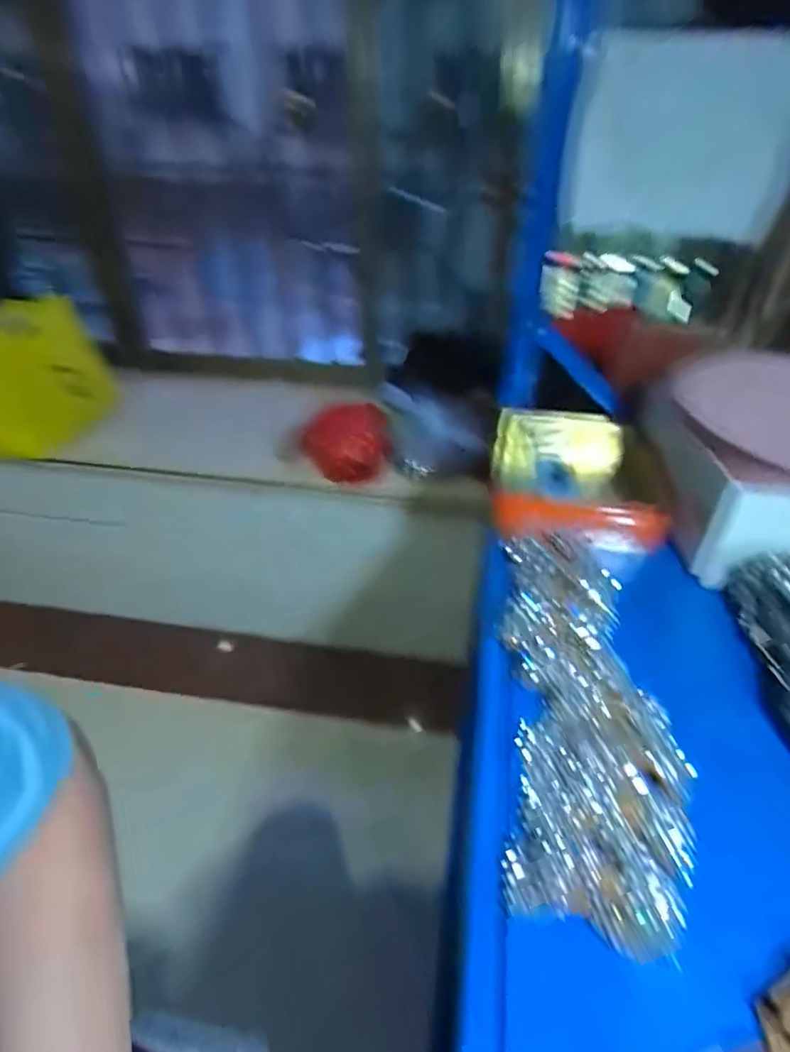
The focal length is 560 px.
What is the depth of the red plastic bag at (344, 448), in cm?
107.8
